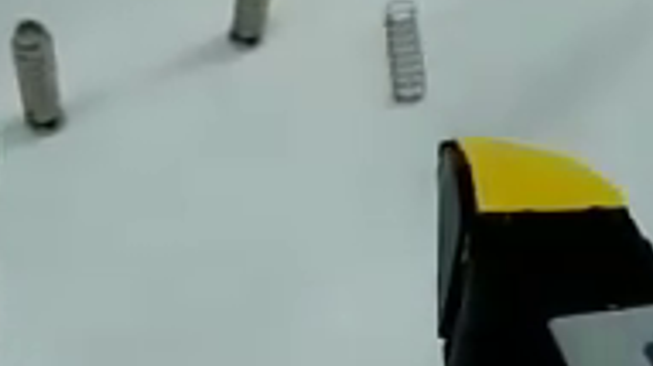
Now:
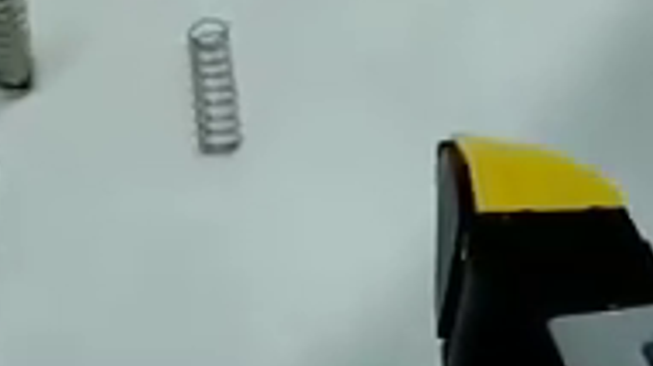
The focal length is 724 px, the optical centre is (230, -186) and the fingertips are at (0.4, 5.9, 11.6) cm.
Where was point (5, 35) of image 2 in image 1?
out of view
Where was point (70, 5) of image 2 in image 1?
out of view
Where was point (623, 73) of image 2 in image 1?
out of view
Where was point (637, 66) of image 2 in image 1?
out of view
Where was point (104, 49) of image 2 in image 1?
[307, 25]
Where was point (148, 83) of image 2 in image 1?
[342, 56]
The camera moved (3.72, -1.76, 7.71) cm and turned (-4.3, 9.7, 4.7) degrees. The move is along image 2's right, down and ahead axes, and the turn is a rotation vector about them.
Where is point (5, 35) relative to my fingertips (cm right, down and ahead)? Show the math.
In image 1: out of view, so can't triangulate
Estimated depth ≈ 22.1 cm
Right of the camera ≈ -7.4 cm
Down from the camera ≈ 7.2 cm
Offset = (right, down, depth) − fingertips = (-7.4, 7.2, 22.1) − (0.4, 5.9, 11.6) = (-7.8, 1.3, 10.5) cm
Between the fingers? no
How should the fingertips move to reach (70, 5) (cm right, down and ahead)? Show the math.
In image 1: out of view, so can't triangulate
Estimated depth ≈ 27.8 cm
Right of the camera ≈ -6.4 cm
Down from the camera ≈ 7.6 cm
Offset = (right, down, depth) − fingertips = (-6.4, 7.6, 27.8) − (0.4, 5.9, 11.6) = (-6.8, 1.7, 16.2) cm
Between the fingers? no
